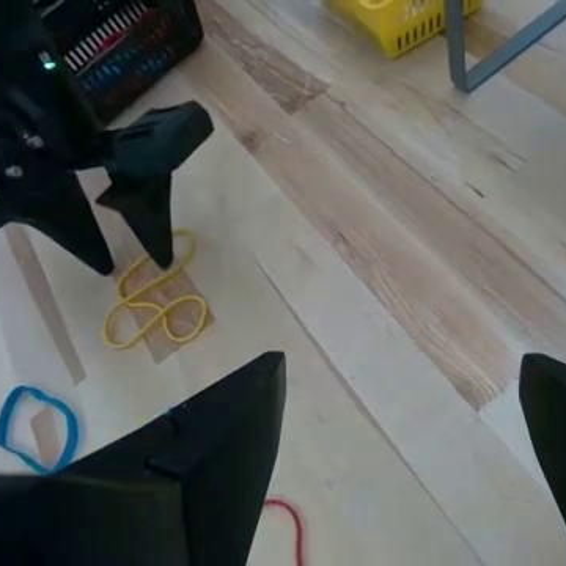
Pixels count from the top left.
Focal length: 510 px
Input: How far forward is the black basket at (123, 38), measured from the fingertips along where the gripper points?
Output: 354 mm
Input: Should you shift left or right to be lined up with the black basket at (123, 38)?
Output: left
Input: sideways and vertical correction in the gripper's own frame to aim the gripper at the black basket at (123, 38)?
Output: left by 198 mm; up by 98 mm
